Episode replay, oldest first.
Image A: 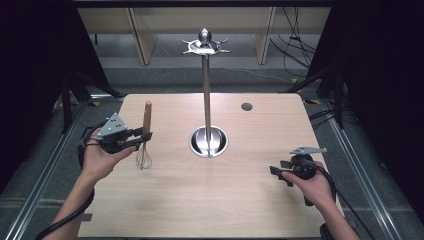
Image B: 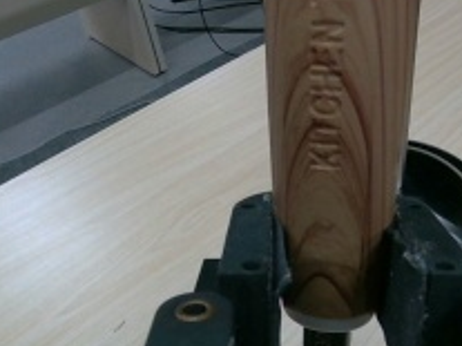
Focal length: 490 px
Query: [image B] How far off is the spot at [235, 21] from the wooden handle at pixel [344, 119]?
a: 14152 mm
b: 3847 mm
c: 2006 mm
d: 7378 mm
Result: c
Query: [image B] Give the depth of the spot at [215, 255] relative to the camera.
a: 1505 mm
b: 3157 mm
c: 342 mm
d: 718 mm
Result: c
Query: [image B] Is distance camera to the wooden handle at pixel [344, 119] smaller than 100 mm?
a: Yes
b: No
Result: a
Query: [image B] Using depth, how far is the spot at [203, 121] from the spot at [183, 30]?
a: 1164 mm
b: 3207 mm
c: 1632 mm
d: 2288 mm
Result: c
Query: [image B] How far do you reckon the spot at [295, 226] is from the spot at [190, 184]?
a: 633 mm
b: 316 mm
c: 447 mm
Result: b
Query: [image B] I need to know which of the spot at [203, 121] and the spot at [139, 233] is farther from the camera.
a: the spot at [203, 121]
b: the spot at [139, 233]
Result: a
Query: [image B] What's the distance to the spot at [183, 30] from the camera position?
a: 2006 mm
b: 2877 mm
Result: a
